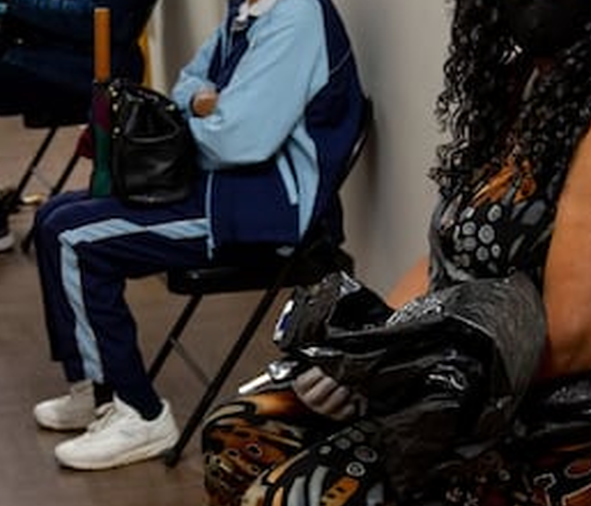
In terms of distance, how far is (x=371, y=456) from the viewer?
2.92m

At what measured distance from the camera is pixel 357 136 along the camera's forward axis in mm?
4628

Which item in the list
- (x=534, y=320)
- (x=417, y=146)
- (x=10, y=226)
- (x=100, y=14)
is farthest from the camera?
(x=10, y=226)

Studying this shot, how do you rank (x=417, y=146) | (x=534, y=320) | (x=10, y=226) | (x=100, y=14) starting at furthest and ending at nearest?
(x=10, y=226), (x=100, y=14), (x=417, y=146), (x=534, y=320)

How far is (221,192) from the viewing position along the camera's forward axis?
4569 mm

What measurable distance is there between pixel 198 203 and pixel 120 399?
0.51 metres

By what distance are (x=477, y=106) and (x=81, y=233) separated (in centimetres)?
156

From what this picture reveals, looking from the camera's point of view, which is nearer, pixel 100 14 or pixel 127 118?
pixel 127 118

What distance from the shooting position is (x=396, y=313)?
3.02 meters

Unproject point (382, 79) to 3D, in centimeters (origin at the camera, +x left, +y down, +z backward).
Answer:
(-21, -42, -478)

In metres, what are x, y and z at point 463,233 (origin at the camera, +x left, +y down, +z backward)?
(-0.26, -0.03, -3.10)

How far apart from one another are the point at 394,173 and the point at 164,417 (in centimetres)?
81

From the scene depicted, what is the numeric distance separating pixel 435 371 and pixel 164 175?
1929 mm

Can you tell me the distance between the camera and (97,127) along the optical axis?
15.6ft

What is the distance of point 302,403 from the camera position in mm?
3163

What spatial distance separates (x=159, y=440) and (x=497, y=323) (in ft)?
6.80

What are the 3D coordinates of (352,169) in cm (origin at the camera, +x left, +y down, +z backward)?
(-15, -21, -507)

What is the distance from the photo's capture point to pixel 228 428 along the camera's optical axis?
3170 mm

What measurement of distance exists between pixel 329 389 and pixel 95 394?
197cm

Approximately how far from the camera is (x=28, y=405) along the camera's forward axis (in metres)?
5.15

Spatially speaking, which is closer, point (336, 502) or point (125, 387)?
point (336, 502)

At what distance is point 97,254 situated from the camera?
180 inches

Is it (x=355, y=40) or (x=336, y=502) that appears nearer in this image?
(x=336, y=502)
